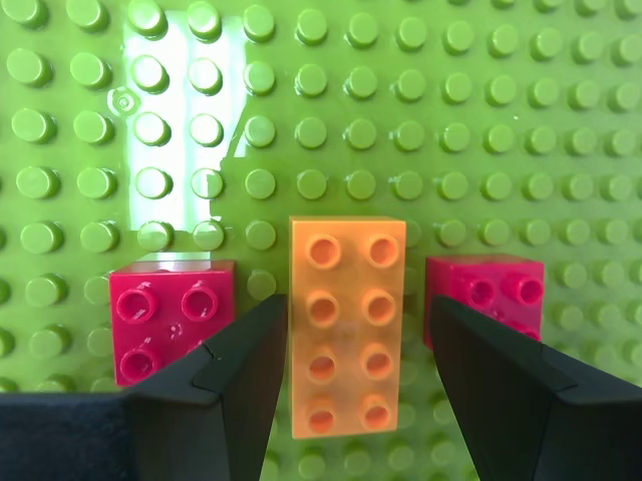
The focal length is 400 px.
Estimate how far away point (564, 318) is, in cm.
14.6
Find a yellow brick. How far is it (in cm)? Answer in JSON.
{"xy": [347, 326], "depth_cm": 11.3}
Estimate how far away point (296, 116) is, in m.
0.125
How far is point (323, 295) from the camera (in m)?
0.108
